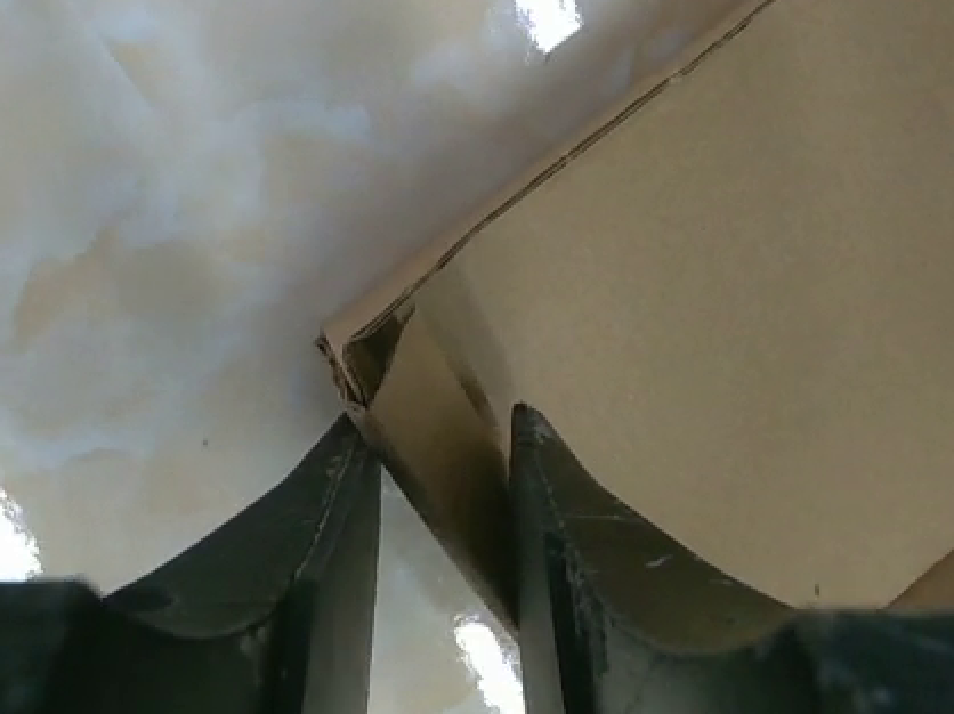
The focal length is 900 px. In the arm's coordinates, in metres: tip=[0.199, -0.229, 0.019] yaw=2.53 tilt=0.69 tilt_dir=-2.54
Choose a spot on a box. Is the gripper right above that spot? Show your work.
Box: pixel (827, 299)
Spot straight below the gripper: (446, 433)
Gap right in the image ≈ 0.077 m
Gap up in the image ≈ 0.016 m
Image right, in the arm's axes = (cos(yaw), sin(yaw)) = (cos(2.53), sin(2.53)) = (-0.819, 0.574)
Image up, in the arm's axes = (-sin(yaw), cos(yaw)) = (-0.574, -0.819)
Move = gap right · image right + gap up · image up = 0.077 · (-0.819, 0.574) + 0.016 · (-0.574, -0.819) = (-0.072, 0.031) m
New position = tip + move = (0.199, -0.229) + (-0.072, 0.031) = (0.127, -0.198) m
Length of the move = √((-0.072)² + 0.031²) = 0.078 m
Lined up (within 0.02 m)? 0.078 ≥ 0.02, so no
